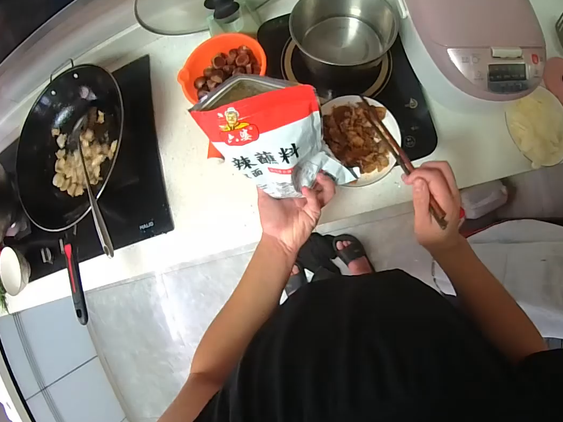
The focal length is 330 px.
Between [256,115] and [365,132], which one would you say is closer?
[256,115]

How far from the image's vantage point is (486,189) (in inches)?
43.37

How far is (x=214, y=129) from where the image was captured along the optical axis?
371 mm

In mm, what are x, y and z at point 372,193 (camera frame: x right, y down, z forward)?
(184, -36, 648)

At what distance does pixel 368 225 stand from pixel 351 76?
861 millimetres

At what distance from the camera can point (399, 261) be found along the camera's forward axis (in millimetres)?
1384

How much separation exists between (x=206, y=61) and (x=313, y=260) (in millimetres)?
980

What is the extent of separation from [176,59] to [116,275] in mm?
548

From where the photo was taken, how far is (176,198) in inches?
28.13

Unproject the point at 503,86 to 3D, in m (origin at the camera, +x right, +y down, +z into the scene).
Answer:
(0.379, -0.233, 0.452)

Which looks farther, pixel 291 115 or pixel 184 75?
pixel 184 75

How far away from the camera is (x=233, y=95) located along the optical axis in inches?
15.81

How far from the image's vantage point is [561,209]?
2.652ft

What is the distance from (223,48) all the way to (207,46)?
0.125 ft

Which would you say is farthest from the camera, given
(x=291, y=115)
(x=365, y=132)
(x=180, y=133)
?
(x=180, y=133)

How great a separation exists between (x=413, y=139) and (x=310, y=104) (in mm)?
349

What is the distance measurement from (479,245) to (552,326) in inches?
11.82

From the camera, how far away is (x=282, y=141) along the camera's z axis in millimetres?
368

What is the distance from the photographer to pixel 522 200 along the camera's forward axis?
3.535 ft

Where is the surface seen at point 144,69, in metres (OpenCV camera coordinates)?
(-0.367, -0.363, 0.739)

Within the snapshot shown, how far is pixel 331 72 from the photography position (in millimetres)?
634

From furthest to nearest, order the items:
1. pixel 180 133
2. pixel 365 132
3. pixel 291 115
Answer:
pixel 180 133, pixel 365 132, pixel 291 115
